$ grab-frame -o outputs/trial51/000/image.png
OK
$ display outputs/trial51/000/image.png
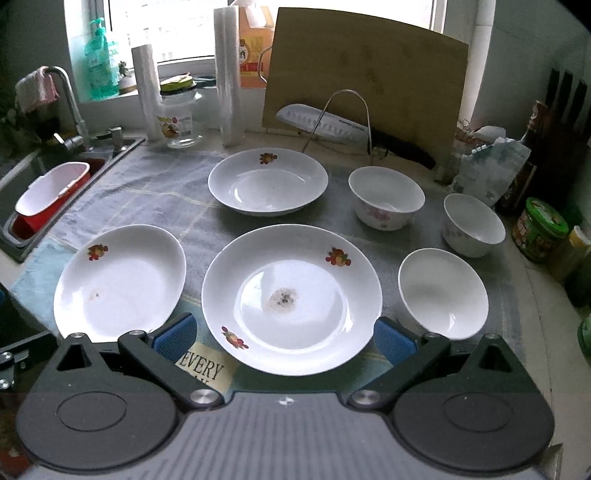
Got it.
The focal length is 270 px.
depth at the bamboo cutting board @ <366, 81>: 385mm.
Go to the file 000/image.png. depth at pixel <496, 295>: 291mm.
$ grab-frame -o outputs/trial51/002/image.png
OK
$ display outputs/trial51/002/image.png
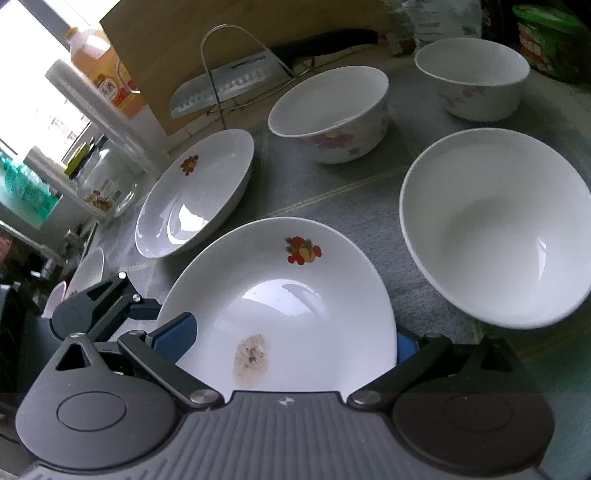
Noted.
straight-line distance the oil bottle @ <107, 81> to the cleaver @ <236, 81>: 266mm.
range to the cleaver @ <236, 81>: 296mm.
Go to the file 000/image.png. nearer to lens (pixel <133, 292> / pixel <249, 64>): Pixel <133, 292>.
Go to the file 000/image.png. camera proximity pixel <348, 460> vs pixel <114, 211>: Pixel <348, 460>.
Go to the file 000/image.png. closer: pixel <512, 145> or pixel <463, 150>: Pixel <512, 145>.
